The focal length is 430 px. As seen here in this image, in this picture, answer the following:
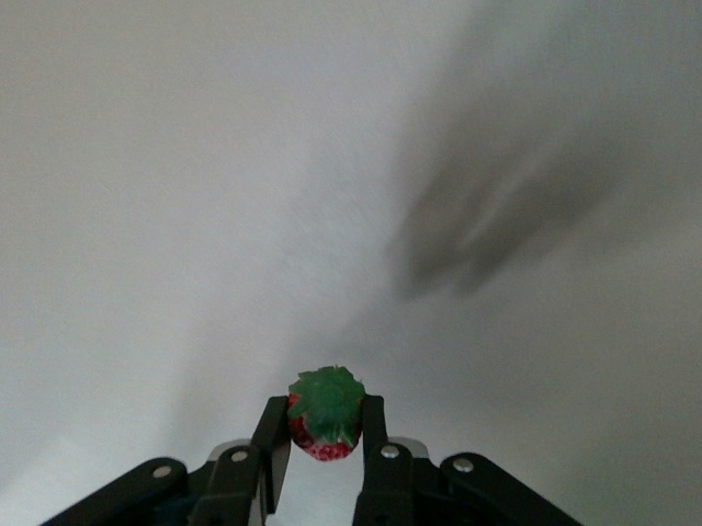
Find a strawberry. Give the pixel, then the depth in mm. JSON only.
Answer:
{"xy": [325, 427], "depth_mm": 148}

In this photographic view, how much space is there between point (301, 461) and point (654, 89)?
28.4 cm

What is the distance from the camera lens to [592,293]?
18.3cm

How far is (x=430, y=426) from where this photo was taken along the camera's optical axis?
0.245 meters

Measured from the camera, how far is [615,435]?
212 mm

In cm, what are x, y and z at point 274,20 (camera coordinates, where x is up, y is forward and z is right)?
(9.7, 16.7, -3.1)

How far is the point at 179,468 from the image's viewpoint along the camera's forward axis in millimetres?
110

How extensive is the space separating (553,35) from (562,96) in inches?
0.82

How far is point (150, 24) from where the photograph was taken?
0.182m

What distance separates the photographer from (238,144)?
0.645 feet

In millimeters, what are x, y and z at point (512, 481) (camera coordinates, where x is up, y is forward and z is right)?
(-53, 102, 39)

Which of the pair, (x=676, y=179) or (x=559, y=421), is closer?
(x=676, y=179)

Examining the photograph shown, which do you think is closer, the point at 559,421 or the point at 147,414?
the point at 559,421

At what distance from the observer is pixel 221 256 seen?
0.230m

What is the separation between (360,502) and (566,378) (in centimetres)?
15.3

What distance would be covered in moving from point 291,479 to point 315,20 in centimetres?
29.2

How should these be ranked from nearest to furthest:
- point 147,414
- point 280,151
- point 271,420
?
point 271,420
point 280,151
point 147,414

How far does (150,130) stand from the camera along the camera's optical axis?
207 millimetres
